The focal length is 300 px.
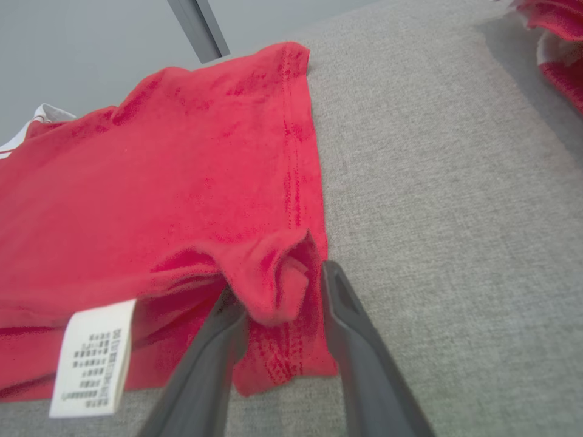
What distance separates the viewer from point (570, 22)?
0.123m

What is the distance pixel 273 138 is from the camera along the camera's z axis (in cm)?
18.6

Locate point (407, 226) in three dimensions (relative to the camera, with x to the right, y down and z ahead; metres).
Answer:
(0.048, 0.003, 0.127)

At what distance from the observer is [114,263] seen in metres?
0.163

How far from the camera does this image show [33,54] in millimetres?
583

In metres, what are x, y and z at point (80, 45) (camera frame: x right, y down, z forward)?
(-0.414, -0.337, 0.580)

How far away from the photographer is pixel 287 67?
21.2 centimetres

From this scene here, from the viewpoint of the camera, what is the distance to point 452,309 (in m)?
0.105

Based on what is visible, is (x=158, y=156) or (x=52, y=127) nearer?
(x=158, y=156)

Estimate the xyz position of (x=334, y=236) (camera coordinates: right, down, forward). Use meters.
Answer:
(0.018, 0.008, 0.133)

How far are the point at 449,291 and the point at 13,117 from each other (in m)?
0.955

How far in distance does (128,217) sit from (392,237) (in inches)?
6.07

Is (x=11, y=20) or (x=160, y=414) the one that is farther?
(x=11, y=20)

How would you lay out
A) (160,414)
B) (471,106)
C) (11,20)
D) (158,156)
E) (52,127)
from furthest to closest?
(11,20) → (52,127) → (158,156) → (471,106) → (160,414)

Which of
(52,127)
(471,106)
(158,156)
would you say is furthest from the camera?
(52,127)

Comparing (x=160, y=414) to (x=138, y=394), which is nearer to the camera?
(x=160, y=414)

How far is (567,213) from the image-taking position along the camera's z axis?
115mm

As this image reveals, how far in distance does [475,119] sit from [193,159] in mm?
159

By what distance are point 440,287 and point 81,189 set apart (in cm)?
24.1

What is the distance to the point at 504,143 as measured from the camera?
14.0cm

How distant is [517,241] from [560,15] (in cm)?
9.7

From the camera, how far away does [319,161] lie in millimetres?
164

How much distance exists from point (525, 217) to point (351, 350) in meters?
0.095
